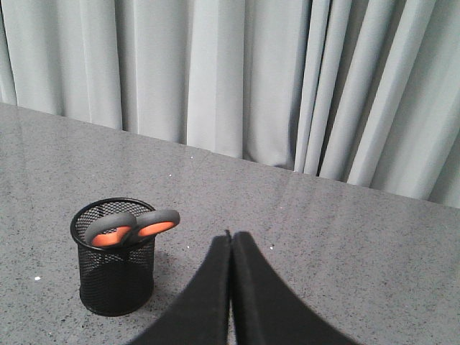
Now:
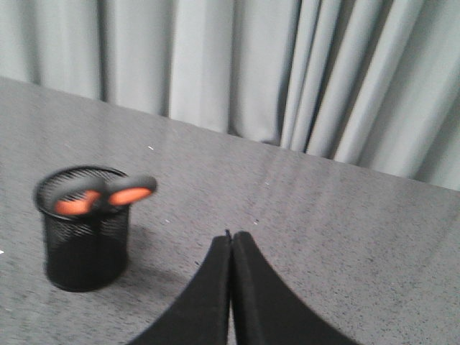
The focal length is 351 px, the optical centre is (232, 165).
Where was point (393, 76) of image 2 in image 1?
[401, 101]
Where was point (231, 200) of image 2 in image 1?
[248, 225]
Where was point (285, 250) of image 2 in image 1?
[301, 274]
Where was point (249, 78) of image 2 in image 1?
[261, 106]
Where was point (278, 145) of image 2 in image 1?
[291, 169]
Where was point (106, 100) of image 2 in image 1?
[126, 129]
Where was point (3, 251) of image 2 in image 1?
[40, 278]
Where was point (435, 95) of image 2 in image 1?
[444, 119]
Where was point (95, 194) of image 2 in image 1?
[127, 228]
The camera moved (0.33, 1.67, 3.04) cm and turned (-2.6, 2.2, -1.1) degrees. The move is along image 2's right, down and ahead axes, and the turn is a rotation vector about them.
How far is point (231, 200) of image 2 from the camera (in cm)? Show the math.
In image 1: (248, 225)
Lens distortion: small
Corrected for the turn = (248, 225) rotated by (2.6, -2.2, 1.1) degrees = (233, 209)
Disparity in y = 209 - 200 = 9 px, too small to triangulate
Depth ≈ 53.2 cm
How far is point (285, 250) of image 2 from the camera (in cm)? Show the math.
In image 1: (301, 274)
Lens distortion: small
Corrected for the turn = (301, 274) rotated by (2.6, -2.2, 1.1) degrees = (284, 257)
Disparity in y = 257 - 250 = 7 px, too small to triangulate
Depth ≈ 45.7 cm
